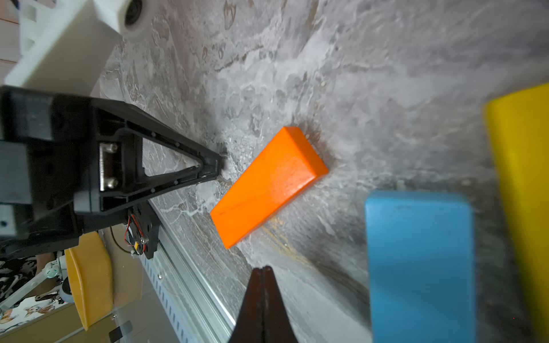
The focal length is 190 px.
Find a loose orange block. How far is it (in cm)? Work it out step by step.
Pixel: (270, 183)
Endpoints: (247, 168), (279, 209)
Span in pixels = √((279 - 247)² + (209 - 168)²) = 52 px
Actual span ≈ 2.9 cm
Distance from the camera = focal length · actual span / span in pixels = 190 · 2.9 / 52 = 10.6 cm
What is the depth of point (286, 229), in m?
0.117
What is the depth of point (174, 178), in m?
0.139
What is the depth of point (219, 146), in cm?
15.1
